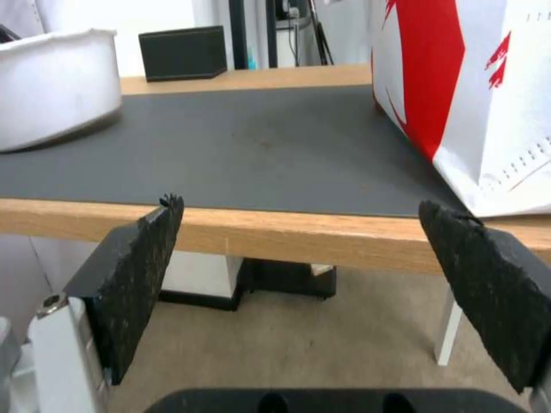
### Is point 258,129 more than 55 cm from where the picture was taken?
no

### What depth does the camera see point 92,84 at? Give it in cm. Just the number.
42.6

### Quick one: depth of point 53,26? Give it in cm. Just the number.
91.4

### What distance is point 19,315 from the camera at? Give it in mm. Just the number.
1095

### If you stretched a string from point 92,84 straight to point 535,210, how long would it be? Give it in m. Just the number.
0.538

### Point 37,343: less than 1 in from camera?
no

